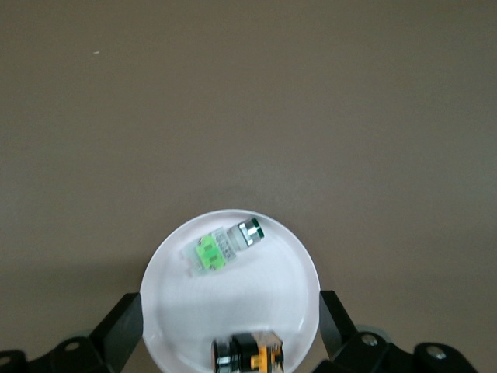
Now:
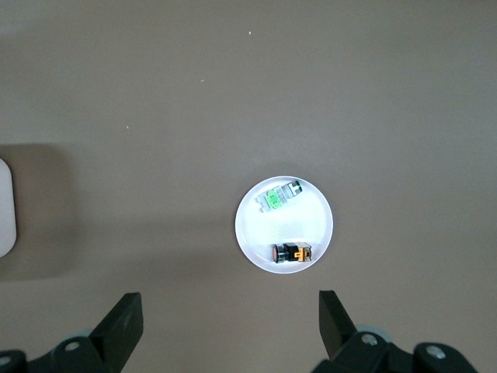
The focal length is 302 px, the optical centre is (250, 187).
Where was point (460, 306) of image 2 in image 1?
out of view
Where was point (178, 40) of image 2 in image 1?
out of view
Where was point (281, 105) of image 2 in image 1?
[229, 93]
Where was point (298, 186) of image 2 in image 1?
[256, 229]
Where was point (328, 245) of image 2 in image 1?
[313, 337]
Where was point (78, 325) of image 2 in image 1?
out of view
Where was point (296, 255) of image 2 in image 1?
[254, 363]
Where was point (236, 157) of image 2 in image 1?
[149, 177]
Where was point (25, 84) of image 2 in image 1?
out of view
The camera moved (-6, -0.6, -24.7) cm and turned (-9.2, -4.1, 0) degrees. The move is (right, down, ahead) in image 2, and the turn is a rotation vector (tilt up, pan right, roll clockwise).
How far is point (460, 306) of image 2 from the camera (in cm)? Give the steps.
Same point in image 1: out of view, so can't triangulate
Estimated depth ≈ 59.4 cm
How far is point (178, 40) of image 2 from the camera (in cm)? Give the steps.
Same point in image 1: out of view, so can't triangulate
Estimated depth ≈ 56.5 cm
